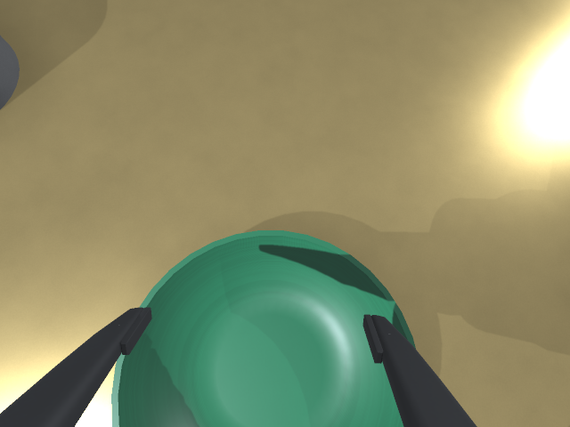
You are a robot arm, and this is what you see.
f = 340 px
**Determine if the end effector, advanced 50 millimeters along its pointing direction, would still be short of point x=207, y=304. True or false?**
True

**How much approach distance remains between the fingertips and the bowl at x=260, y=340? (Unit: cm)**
5.9 centimeters

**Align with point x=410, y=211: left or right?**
Right

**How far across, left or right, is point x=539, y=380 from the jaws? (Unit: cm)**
15.7 centimeters right

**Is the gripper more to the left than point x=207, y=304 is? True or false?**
False

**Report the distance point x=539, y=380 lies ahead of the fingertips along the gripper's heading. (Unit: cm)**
5.7 centimeters

